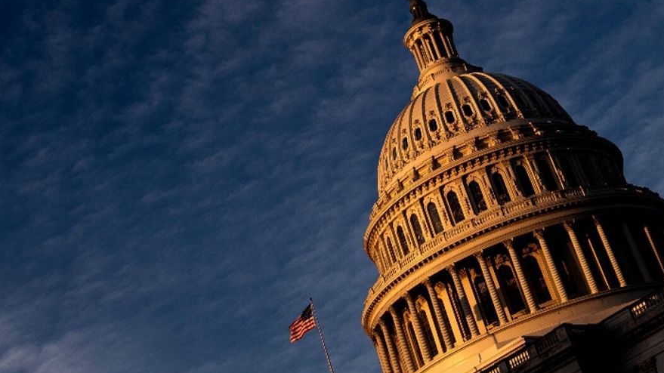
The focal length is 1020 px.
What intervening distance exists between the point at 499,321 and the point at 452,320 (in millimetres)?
5226

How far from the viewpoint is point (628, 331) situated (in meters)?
51.3

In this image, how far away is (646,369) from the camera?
5040cm

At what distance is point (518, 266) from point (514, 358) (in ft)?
62.9

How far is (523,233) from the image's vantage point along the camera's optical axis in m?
77.2

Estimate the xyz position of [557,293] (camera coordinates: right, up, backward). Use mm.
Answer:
(16355, -7761, -74911)

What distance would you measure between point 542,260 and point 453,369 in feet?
34.6

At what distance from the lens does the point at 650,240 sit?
261 feet

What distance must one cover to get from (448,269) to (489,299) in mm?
3878

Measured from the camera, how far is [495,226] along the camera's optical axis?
254 feet

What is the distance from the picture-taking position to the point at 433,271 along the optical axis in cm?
7967

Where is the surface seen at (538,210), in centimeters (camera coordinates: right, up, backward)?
(1544, -178, -7703)

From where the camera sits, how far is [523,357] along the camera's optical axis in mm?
56702

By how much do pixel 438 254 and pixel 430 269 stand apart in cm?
137

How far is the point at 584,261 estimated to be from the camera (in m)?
75.1

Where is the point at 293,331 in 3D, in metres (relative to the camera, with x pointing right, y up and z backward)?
(-2.85, -10.73, -76.17)

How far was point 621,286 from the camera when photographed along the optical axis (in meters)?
74.6

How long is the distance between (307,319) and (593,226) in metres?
22.7
